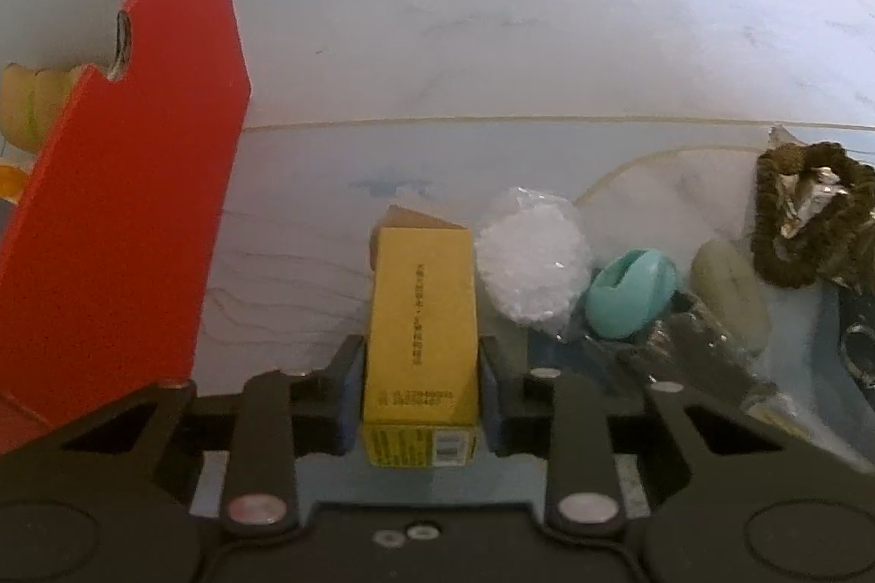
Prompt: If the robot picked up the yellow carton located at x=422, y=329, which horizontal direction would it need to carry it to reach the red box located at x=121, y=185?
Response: left

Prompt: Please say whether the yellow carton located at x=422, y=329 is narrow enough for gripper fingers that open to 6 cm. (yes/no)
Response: yes

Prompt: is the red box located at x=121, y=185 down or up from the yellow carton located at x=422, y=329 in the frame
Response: up

